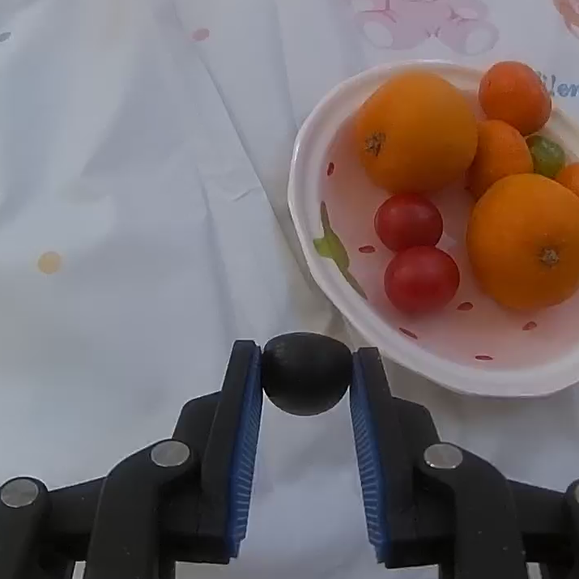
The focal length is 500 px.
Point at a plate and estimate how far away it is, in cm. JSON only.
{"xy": [478, 345], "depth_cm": 21.7}
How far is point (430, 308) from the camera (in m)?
0.211
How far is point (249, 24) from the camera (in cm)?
29.4
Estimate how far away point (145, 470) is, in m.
0.074
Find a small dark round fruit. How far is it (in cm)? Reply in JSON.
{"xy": [307, 371], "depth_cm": 11.2}
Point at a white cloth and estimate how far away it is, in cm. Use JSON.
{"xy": [118, 27], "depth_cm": 27.2}
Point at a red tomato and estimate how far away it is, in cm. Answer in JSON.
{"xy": [419, 283], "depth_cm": 20.6}
